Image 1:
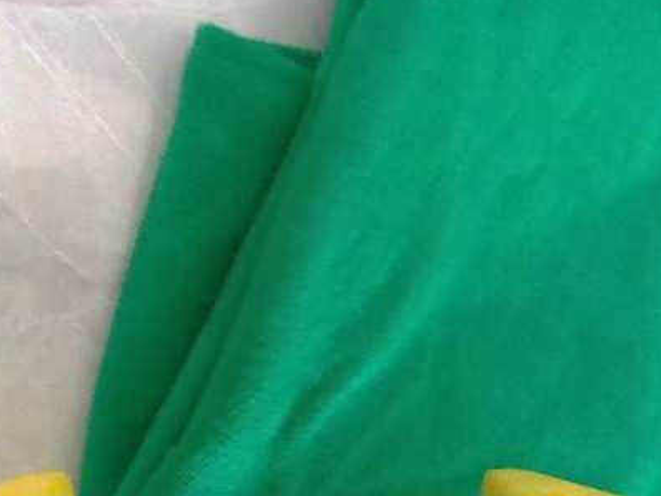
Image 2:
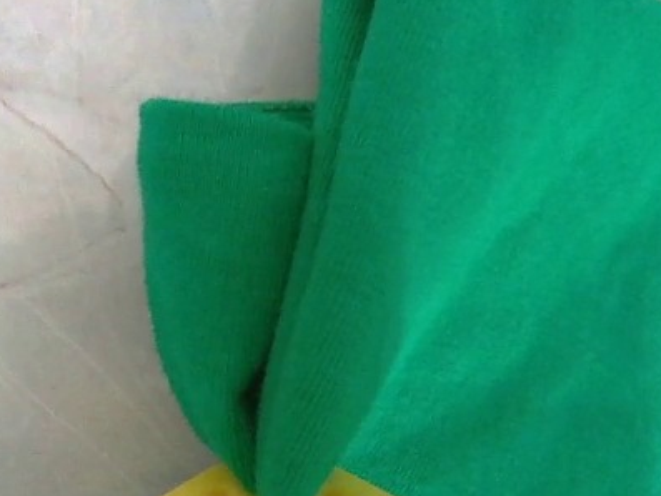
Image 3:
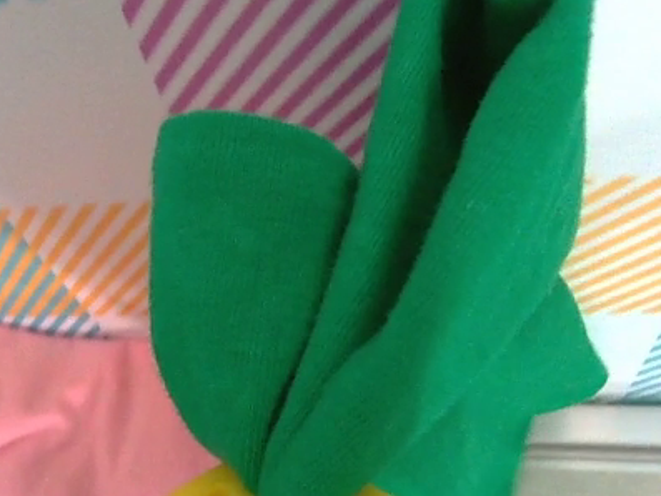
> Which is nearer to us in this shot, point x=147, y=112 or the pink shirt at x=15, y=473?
point x=147, y=112
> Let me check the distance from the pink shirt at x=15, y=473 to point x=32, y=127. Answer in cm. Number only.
16.9
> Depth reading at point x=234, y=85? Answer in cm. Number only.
18.9
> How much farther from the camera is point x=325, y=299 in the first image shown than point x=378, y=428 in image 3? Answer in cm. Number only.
5.0
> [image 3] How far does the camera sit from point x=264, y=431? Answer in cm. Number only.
8.4
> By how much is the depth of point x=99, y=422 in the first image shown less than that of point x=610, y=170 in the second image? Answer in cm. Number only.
3.2
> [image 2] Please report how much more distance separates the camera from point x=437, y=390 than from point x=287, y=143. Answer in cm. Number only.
2.7
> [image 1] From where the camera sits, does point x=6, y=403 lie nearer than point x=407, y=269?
Yes
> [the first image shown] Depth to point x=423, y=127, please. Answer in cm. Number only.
13.9
